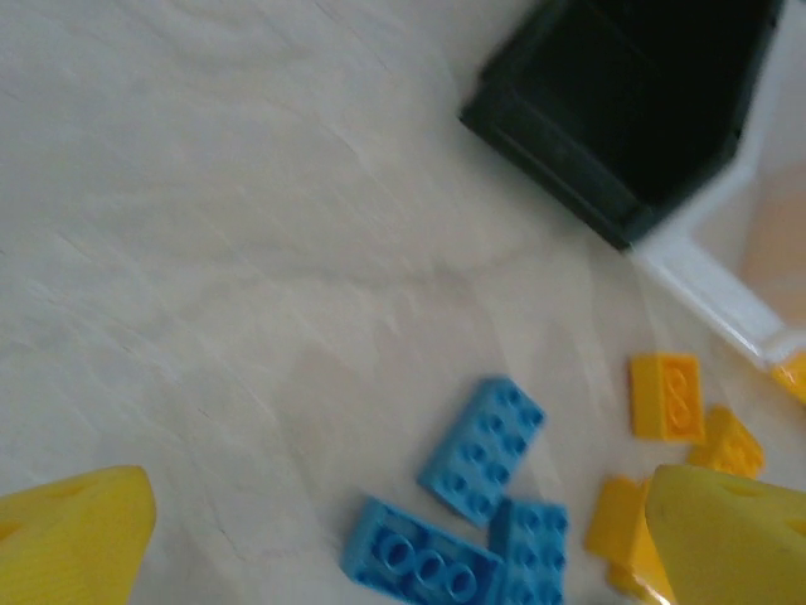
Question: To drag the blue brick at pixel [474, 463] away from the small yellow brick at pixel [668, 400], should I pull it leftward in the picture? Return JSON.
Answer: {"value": "yes"}

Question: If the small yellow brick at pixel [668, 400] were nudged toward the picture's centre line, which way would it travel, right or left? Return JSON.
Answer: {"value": "left"}

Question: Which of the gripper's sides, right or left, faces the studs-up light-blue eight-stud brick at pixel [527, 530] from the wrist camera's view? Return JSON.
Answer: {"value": "right"}

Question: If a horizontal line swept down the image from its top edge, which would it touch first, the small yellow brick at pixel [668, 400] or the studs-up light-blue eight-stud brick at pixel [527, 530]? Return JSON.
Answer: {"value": "the small yellow brick"}

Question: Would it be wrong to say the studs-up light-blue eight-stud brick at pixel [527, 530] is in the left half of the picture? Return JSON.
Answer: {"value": "yes"}

